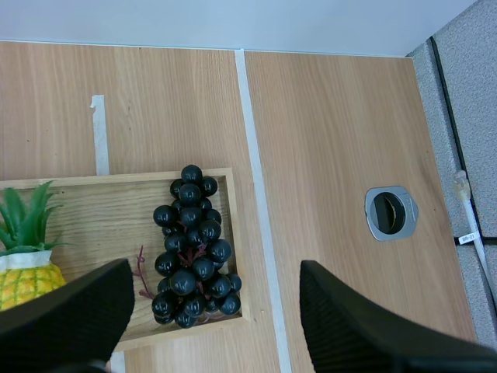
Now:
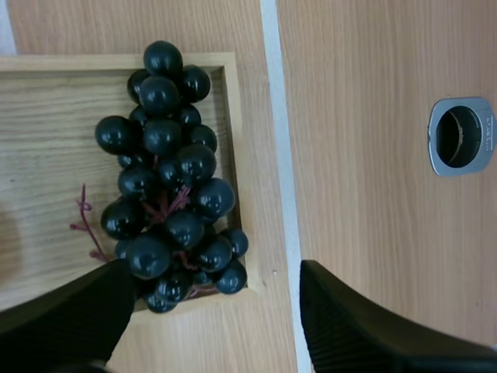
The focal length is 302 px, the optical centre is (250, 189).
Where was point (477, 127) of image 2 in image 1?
[401, 206]
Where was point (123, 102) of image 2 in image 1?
[166, 197]
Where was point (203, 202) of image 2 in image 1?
[214, 253]
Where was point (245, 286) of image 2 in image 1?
[240, 313]
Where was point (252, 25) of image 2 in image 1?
[242, 150]
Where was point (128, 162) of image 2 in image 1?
[169, 231]
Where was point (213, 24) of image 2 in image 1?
[219, 151]
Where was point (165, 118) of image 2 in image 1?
[192, 206]
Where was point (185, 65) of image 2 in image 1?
[203, 176]
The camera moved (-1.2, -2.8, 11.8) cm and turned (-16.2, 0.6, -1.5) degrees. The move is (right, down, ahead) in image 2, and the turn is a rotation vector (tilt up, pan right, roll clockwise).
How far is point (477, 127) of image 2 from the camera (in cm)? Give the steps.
In image 1: (401, 206)
Lens distortion: small
With the camera's turn undone = (401, 206) rotated by (16.2, -0.6, 1.5) degrees = (401, 124)
Shift in x = 401 - 477 = -76 px
Pixels from centre = 401 - 250 = 151 px
Depth = (focal length * move right - pixels from centre * move ahead) / shift = (302 * (-1.2) - 151 * 11.8) / (-76) = (-362.4 - 1781.8) / (-76) = -2144.2 / (-76) = 28.2 cm
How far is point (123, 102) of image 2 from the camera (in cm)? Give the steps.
In image 1: (166, 197)
Lens distortion: small
With the camera's turn undone = (166, 197) rotated by (16.2, -0.6, 1.5) degrees = (161, 107)
Shift in x = 161 - 123 = 38 px
Pixels from centre = 161 - 250 = -89 px
Depth = (focal length * move right - pixels from centre * move ahead) / shift = (302 * (-1.2) - (-89) * 11.8) / 38 = (-362.4 - (-1050.2)) / 38 = 687.8 / 38 = 18.1 cm
